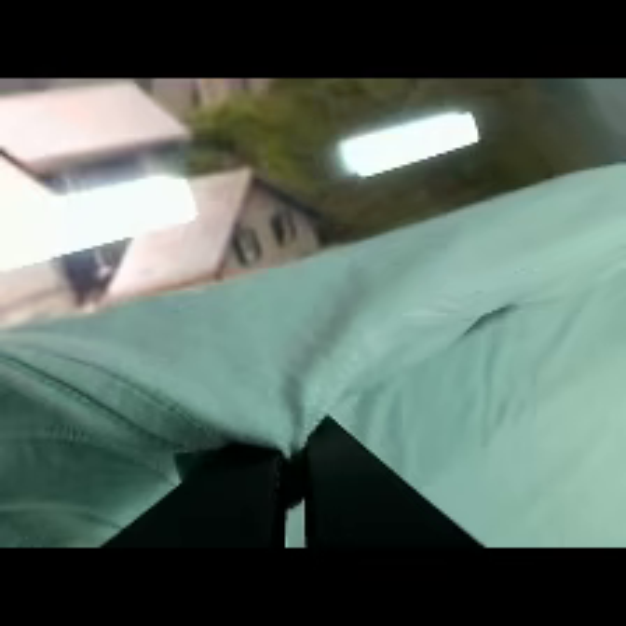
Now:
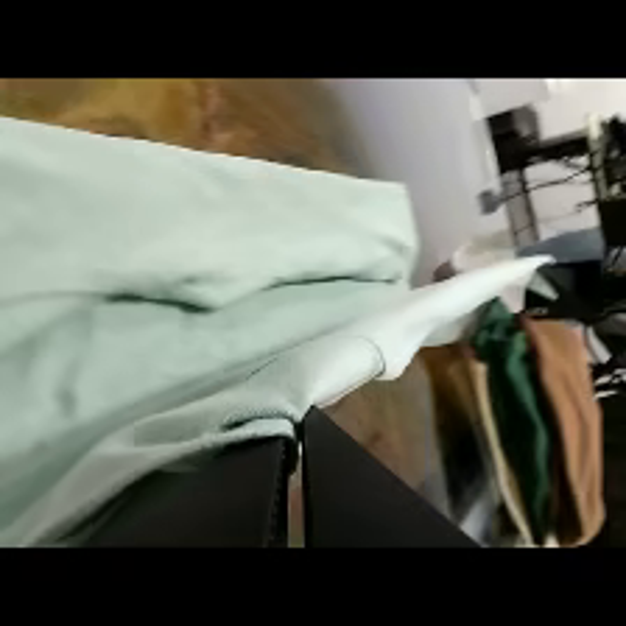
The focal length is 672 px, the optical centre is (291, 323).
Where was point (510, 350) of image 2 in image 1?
out of view
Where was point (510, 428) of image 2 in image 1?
out of view
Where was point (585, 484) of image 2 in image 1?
out of view
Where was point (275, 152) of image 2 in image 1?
[537, 171]
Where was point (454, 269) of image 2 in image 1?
out of view
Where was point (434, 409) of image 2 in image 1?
out of view
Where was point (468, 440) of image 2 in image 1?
out of view
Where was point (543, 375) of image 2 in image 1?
out of view
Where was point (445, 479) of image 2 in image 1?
out of view
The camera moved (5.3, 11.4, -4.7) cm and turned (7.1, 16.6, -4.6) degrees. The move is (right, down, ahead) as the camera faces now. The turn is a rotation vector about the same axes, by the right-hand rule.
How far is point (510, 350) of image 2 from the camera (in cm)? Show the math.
Same point in image 1: out of view, so can't triangulate
Depth by eye: about 86.2 cm
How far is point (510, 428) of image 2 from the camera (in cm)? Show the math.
Same point in image 1: out of view, so can't triangulate
Depth by eye: about 89.8 cm
